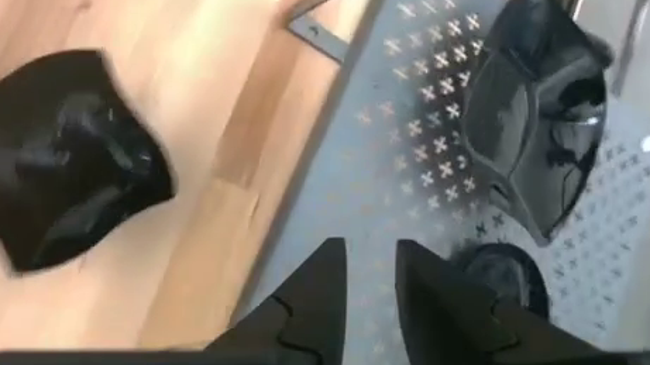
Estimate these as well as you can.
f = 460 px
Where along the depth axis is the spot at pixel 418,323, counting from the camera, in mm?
88
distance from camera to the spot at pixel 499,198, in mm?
210
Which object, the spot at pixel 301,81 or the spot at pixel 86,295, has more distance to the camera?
spot at pixel 301,81
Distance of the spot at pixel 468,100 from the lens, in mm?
194
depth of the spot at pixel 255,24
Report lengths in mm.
298
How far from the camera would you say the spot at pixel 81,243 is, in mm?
244
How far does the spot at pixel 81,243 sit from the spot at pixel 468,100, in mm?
208
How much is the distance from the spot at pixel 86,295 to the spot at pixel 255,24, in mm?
194
